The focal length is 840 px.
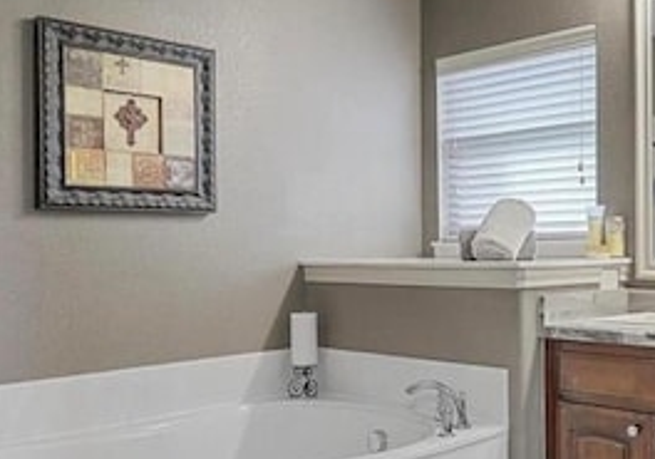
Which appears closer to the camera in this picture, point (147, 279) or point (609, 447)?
point (609, 447)

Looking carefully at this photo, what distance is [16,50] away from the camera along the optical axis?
276 cm

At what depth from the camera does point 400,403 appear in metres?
3.04

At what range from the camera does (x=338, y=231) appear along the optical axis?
3.57 metres

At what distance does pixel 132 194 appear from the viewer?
9.72 feet

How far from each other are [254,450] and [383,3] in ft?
6.50

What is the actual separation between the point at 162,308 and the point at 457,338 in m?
1.04

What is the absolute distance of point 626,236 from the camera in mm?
3069

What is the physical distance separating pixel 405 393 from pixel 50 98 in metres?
1.52

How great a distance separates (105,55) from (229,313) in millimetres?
1006

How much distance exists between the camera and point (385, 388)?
310 centimetres

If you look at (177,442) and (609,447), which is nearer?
(609,447)

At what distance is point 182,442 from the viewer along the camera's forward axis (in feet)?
10.00

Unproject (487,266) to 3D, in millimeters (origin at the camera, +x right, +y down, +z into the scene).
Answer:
(524, 122, 2691)

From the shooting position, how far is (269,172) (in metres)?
3.36

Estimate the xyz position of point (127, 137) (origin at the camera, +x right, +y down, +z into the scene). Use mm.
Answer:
(-650, -304, 2965)

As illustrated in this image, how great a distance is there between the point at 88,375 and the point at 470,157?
6.11ft

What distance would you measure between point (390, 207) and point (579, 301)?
1195 millimetres

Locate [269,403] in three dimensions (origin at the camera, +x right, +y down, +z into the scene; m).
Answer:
(-0.21, 0.66, 3.26)

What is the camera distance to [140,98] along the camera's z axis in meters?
3.00

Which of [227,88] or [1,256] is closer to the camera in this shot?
[1,256]
